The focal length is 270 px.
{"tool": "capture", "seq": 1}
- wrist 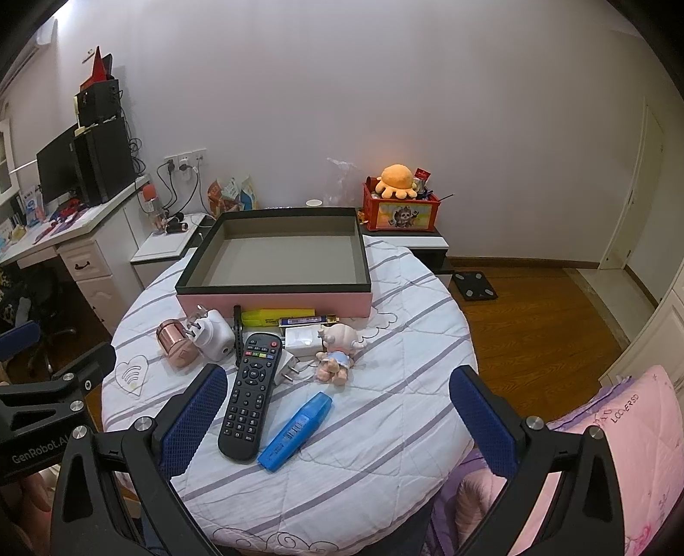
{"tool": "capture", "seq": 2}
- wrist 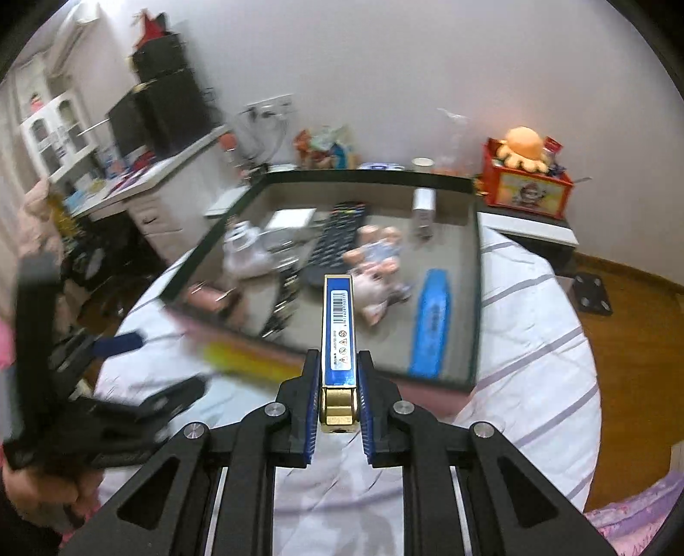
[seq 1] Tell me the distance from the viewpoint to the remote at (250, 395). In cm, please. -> 25.3 cm
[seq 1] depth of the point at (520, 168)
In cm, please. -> 125.1 cm
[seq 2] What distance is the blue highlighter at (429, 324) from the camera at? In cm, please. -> 19.9 cm
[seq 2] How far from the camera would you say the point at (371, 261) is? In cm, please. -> 22.0 cm
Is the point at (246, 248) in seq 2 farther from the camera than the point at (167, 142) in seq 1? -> No
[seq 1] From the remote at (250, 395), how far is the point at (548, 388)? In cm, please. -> 143.4 cm
